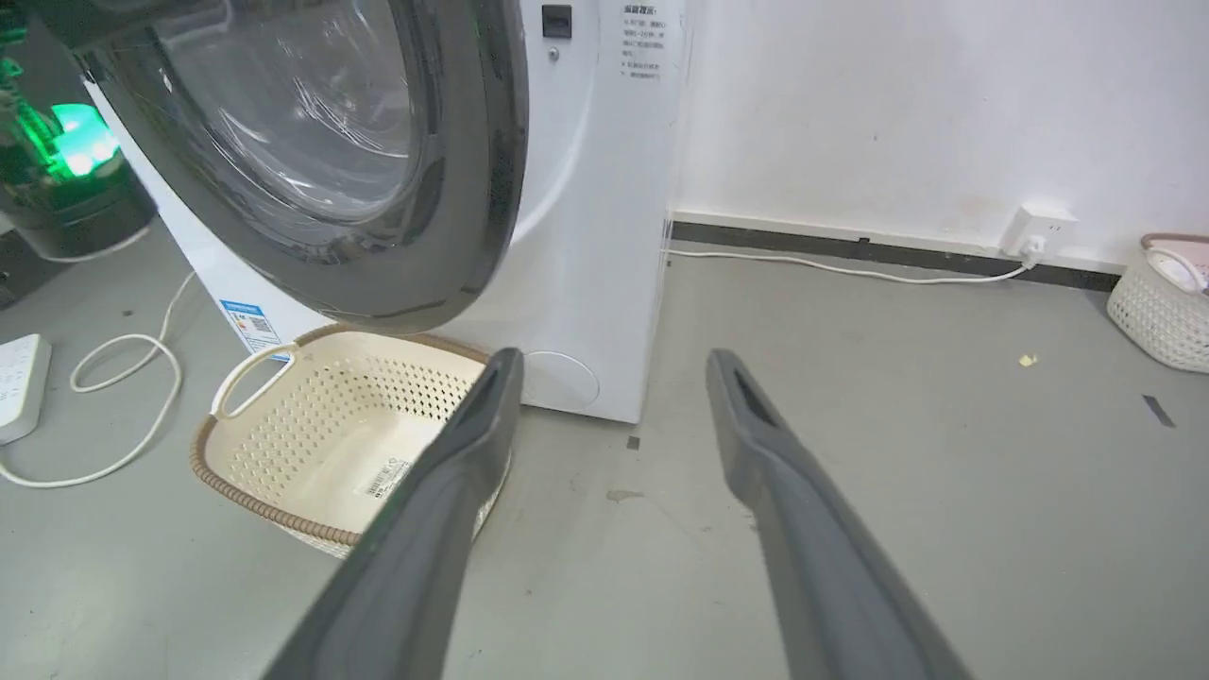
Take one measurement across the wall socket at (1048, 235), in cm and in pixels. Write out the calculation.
Actual size ≈ 11.5 cm
Opposite edges: (1009, 227), (1071, 240)
Size in pixels = √((1071 - 1009)² + (240 - 227)²) = 63 px
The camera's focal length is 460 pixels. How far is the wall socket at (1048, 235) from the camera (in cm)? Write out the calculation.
Depth = focal length · actual size / size in pixels = 460 · 11.5 / 63 = 84.0 cm
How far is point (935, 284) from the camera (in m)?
0.920
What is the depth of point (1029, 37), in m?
0.681
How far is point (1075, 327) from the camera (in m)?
0.826
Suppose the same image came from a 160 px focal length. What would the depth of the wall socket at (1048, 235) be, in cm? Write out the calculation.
Depth = focal length · actual size / size in pixels = 160 · 11.5 / 63 = 29.2 cm
